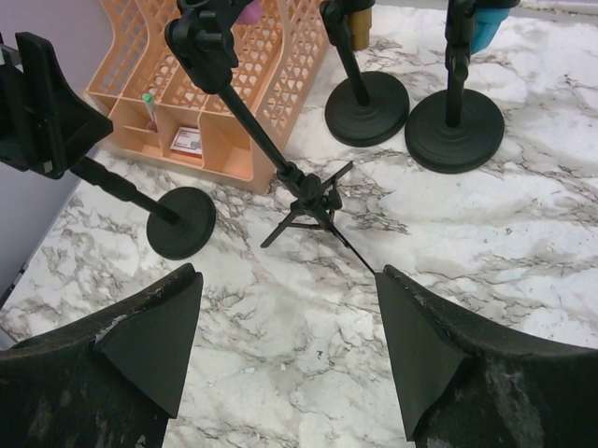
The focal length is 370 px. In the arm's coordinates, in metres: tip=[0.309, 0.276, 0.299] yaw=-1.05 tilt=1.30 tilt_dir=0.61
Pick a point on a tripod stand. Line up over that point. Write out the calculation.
Tripod stand: pixel (200, 36)
Where the gripper would land: (379, 343)
Offset right in the picture ≈ -0.035 m
Offset up in the picture ≈ 0.116 m
Picture right, in the arm's axes = (cos(yaw), sin(yaw)) = (cos(-1.05), sin(-1.05)) = (0.498, -0.867)
Picture up, in the arm's axes = (-sin(yaw), cos(yaw)) = (0.867, 0.498)
Move = offset right · picture right + offset up · picture up = -0.035 · (0.498, -0.867) + 0.116 · (0.867, 0.498) = (0.083, 0.088) m
Goal = tip + move = (0.309, 0.276) + (0.083, 0.088) = (0.392, 0.364) m
Distance to move = √(0.083² + 0.088²) = 0.121 m
Already lined up (within 0.02 m)? 0.121 ≥ 0.02, so no
